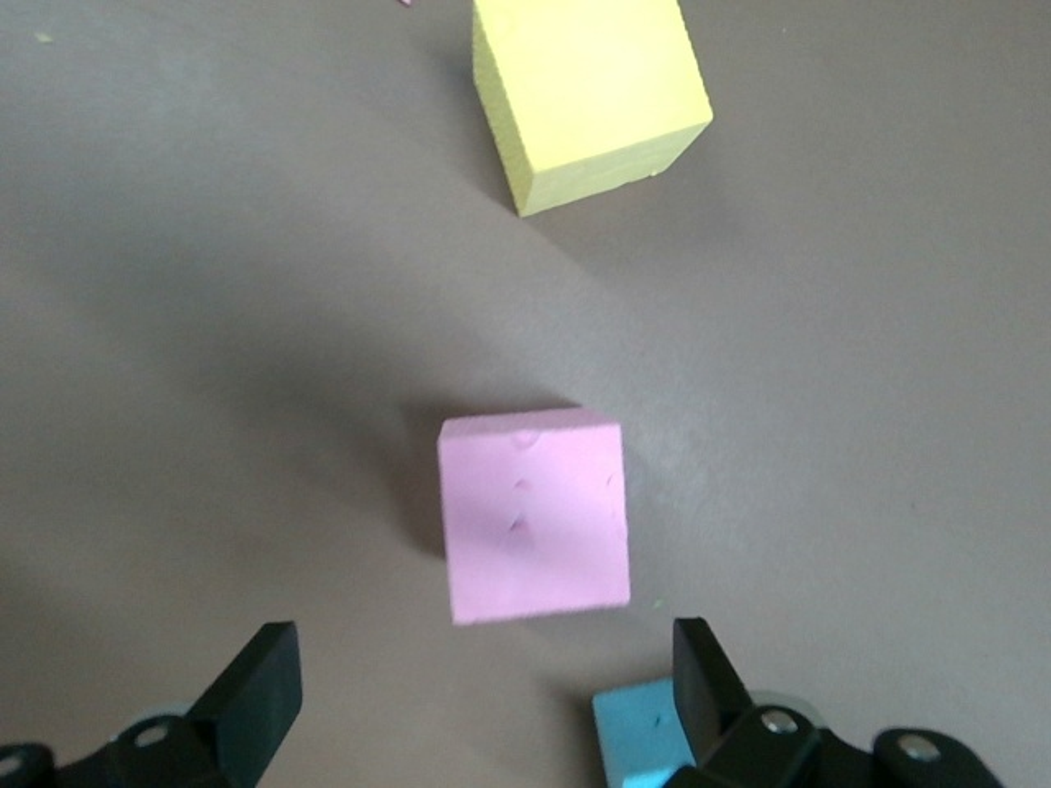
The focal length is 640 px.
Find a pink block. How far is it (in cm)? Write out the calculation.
Pixel: (534, 516)
Edges: (442, 523), (624, 507)
Size in the image = √((624 − 442)² + (523 − 507)²) = 183 px
True size ≈ 6.1 cm
Distance from the camera = focal length × true size ÷ size in the image = 640 × 6.1 ÷ 183 = 21.3 cm
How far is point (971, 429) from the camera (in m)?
0.281
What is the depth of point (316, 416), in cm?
25.7
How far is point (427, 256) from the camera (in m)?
0.258
